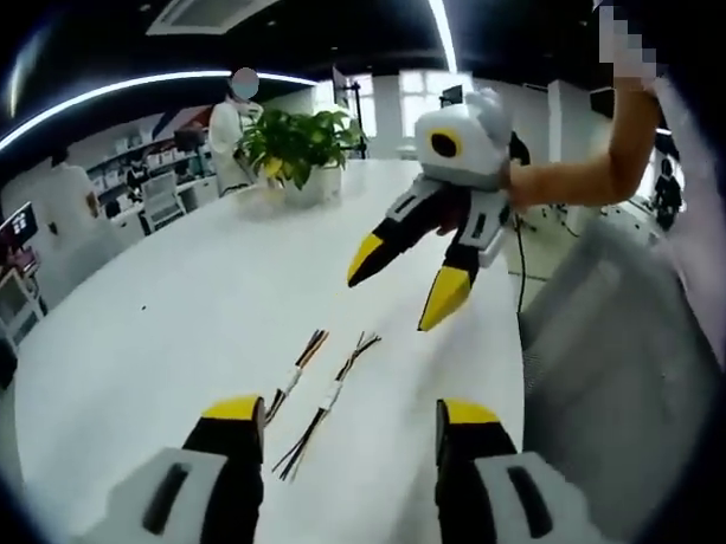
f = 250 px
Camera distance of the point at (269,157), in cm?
63.0
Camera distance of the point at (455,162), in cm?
18.4
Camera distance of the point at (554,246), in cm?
226.0
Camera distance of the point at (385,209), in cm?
67.9
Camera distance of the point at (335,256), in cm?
46.1
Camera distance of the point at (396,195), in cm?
81.6
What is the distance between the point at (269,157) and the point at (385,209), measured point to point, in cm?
36.7
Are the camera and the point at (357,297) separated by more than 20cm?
yes
